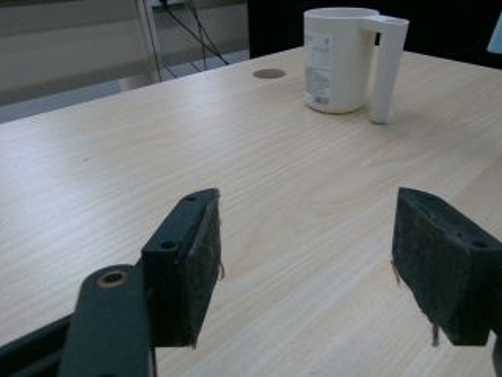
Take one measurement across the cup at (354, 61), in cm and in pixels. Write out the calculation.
Physical span ≈ 9.5 cm
Edge pixels: (305, 52), (396, 70)
Span in the image = √((396 - 305)² + (70 - 52)²) = 93 px
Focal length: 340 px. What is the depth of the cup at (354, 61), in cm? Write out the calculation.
Distance from the camera = focal length × physical span / span in the image = 340 × 9.5 / 93 = 34.7 cm
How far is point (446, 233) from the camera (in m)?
0.077
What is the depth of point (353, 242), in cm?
21.8
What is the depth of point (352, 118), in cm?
36.9
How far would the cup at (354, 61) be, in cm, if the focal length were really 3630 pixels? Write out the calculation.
Distance from the camera = focal length × physical span / span in the image = 3630 × 9.5 / 93 = 370.8 cm
